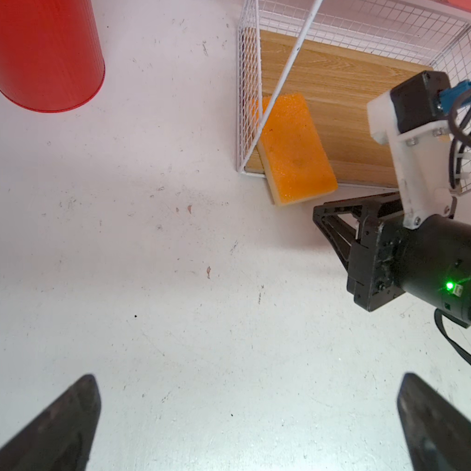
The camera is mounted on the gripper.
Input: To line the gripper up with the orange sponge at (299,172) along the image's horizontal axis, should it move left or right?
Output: right
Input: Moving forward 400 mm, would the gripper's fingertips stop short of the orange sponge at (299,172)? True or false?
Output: false
